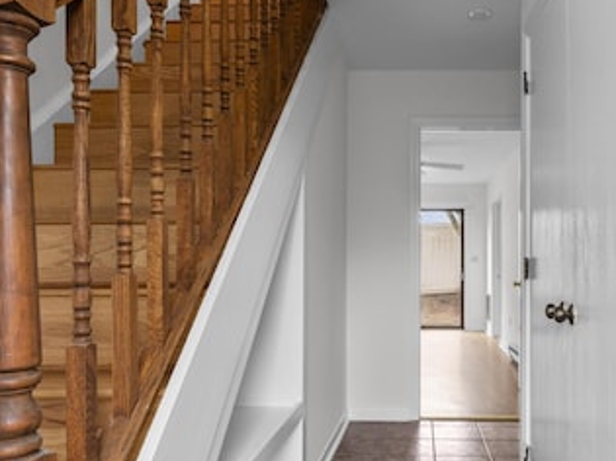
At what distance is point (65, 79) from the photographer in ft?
8.47

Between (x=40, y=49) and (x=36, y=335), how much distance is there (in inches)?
70.8

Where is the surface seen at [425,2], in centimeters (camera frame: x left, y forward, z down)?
(-60, 323, -115)

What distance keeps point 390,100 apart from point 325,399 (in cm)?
208

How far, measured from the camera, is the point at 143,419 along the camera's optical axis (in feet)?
3.95

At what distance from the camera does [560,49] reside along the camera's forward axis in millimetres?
2018

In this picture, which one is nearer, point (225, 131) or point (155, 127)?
point (155, 127)

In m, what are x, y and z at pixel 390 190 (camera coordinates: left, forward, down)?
(-0.56, 4.29, -0.27)

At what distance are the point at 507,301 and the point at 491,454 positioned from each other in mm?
5171

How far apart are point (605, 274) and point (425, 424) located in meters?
2.82

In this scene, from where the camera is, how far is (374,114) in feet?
14.2

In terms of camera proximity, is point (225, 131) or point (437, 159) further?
point (437, 159)

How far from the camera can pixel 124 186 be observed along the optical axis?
117cm

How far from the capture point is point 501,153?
7.43m

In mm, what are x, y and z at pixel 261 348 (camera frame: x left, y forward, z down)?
(189, 2751, 504)

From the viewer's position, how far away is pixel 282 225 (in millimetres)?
2292

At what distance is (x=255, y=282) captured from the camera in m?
1.88

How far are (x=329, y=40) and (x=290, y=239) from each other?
132 centimetres

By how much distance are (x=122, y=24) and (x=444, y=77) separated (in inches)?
135

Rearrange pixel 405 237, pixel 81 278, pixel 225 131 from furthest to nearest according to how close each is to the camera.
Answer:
pixel 405 237 > pixel 225 131 > pixel 81 278

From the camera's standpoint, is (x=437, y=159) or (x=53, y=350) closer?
(x=53, y=350)

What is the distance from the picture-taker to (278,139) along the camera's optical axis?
2317mm

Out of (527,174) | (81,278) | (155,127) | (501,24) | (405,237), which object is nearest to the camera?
(81,278)
